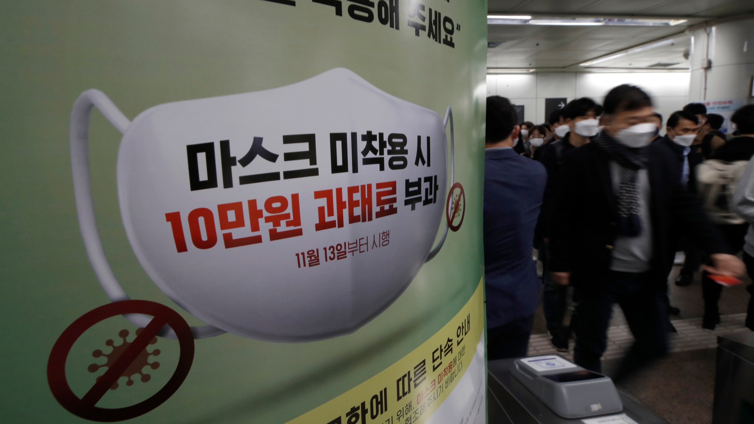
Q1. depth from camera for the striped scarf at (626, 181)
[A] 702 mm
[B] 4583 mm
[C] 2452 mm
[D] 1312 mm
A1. C

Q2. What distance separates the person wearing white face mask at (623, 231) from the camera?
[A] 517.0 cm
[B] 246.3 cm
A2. B

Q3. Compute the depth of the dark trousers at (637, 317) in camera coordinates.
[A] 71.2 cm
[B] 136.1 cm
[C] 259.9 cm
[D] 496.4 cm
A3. C

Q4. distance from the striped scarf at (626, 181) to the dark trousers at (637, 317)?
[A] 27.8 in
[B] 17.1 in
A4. A

